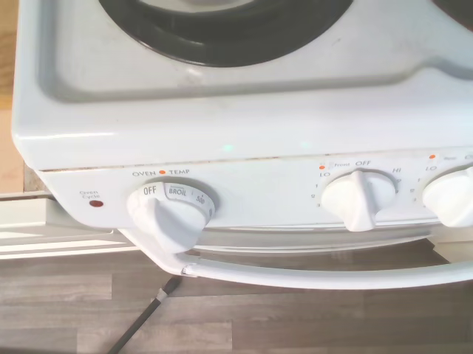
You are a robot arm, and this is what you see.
(1) Please say whether the oven temperature knob located at (166, 214) is too wide for gripper fingers that open to 120mm. (yes/no)
Solution: no
(2) Considering only horizontal position, should the oven indicator light located at (97, 202) be moved right or left to be centred in the frame?
Solution: right
